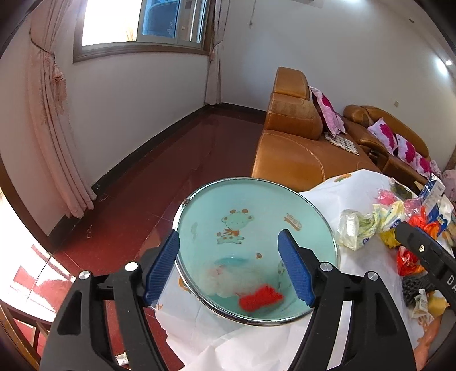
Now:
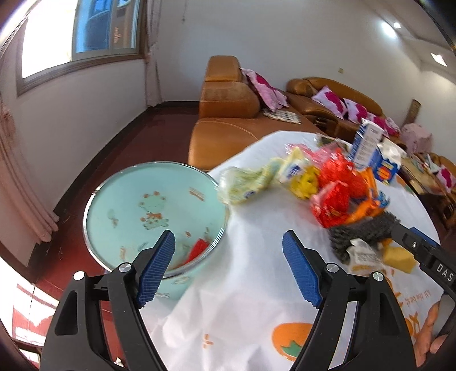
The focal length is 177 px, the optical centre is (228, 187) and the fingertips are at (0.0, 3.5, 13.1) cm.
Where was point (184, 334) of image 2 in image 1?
[253, 363]
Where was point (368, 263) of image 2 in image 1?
[423, 308]
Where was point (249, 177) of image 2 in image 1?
[362, 222]
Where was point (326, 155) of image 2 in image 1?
[411, 210]
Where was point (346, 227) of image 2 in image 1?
[416, 277]
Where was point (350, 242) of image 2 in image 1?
[418, 290]
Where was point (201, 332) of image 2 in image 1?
[278, 363]
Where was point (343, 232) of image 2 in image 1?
[415, 282]
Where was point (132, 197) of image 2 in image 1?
[219, 211]
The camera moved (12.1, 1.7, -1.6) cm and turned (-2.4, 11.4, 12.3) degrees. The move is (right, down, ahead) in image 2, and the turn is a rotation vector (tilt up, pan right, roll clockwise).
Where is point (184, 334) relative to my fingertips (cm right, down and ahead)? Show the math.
Match in image 1: (253, 363)
Lens distortion: too large to triangulate
Depth ≈ 18.7 cm
Right of the camera ≈ -6.6 cm
Down from the camera ≈ 21.8 cm
Offset = (right, down, depth) − fingertips = (-6.6, 21.8, 18.7) − (0.0, 3.5, 13.1) = (-6.6, 18.3, 5.6) cm
Would closing now pinch that exact spot? no
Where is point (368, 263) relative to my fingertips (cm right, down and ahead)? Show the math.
Match in image 1: (423, 308)
Lens distortion: too large to triangulate
Depth ≈ 14.6 cm
Right of the camera ≈ 16.7 cm
Down from the camera ≈ 9.0 cm
Offset = (right, down, depth) − fingertips = (16.7, 9.0, 14.6) − (0.0, 3.5, 13.1) = (16.7, 5.5, 1.5) cm
Would closing now pinch that exact spot? no
